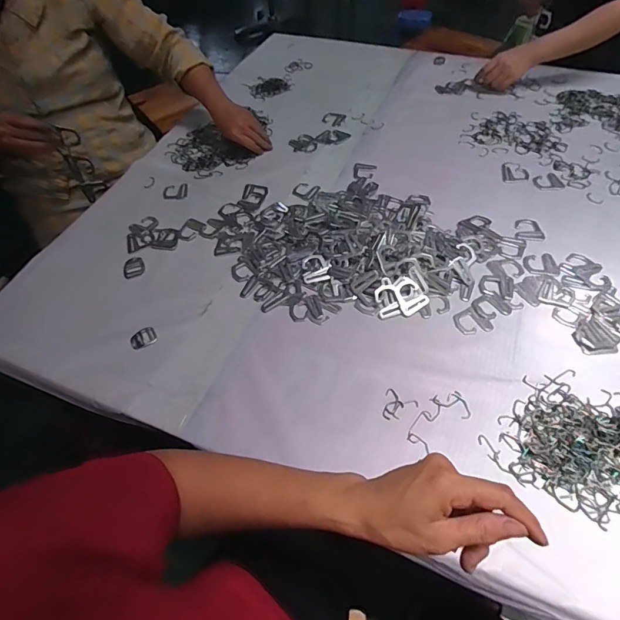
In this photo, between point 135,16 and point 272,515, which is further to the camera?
point 135,16

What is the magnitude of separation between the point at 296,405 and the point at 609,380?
43.6cm

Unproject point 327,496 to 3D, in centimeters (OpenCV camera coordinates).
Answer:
(1.4, 14.8, 32.5)

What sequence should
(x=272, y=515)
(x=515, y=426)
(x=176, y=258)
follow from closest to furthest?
(x=272, y=515) < (x=515, y=426) < (x=176, y=258)

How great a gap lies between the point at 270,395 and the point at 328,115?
77.6 centimetres

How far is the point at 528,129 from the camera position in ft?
3.093

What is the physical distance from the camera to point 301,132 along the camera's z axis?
3.263ft

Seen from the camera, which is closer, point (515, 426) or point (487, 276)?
point (515, 426)

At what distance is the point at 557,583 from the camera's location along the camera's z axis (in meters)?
0.437

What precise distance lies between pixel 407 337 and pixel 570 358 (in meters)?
0.231

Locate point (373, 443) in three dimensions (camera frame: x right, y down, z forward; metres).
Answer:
(0.083, 0.174, 0.536)

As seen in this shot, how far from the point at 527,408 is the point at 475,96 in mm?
859

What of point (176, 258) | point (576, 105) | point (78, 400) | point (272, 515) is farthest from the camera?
point (576, 105)

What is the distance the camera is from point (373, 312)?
654mm

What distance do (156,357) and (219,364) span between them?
10.3cm

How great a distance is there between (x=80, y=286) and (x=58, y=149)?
0.361m

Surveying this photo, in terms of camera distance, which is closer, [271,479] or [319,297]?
[271,479]

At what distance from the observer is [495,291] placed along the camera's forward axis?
66.6 cm

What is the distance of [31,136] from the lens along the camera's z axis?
787 mm

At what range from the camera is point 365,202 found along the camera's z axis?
2.624 feet

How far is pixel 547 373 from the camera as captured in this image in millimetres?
577

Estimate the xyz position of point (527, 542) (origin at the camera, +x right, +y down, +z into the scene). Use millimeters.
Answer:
(244, 261, 459)

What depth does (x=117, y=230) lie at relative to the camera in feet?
2.583
